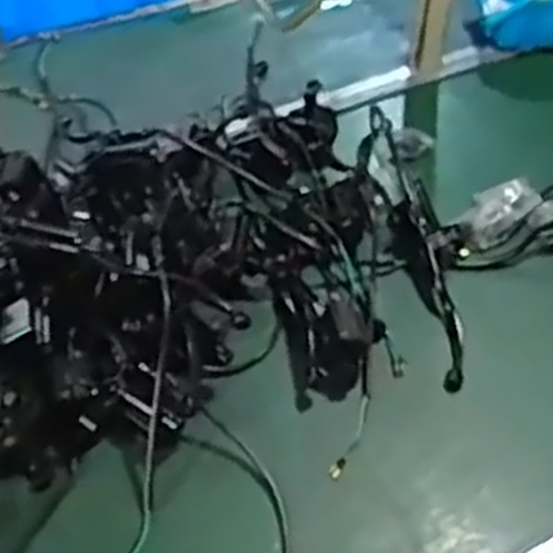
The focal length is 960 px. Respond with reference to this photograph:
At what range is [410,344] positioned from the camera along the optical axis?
976 millimetres

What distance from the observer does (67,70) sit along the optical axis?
1.263 metres

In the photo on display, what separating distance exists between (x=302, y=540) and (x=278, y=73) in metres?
0.674

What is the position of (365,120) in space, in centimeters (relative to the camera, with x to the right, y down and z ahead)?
(10.9, -19.1, 116.6)

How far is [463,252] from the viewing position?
1070mm

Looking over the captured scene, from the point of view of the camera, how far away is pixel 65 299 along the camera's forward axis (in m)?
0.905

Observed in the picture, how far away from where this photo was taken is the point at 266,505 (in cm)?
86.4

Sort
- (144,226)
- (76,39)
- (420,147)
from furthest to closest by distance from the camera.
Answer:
(76,39) > (420,147) > (144,226)

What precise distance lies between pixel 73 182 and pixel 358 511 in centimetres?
46.4

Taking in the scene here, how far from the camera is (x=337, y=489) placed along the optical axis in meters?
0.875

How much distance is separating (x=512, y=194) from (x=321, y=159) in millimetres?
226

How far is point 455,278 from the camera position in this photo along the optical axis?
1.024m

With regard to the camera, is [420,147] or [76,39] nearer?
[420,147]

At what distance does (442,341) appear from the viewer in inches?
38.37

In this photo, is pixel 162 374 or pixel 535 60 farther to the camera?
pixel 535 60

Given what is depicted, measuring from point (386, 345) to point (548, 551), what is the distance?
27.9 centimetres

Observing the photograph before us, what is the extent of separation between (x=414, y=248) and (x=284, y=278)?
0.147 metres

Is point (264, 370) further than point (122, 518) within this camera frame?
Yes

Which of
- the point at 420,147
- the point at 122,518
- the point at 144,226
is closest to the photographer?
the point at 122,518

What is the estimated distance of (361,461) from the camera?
89.3 cm

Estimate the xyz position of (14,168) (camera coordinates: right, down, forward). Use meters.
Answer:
(-0.283, -0.117, 1.052)

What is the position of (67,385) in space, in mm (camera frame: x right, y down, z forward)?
(-186, 98, 874)

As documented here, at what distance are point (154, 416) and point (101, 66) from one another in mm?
582
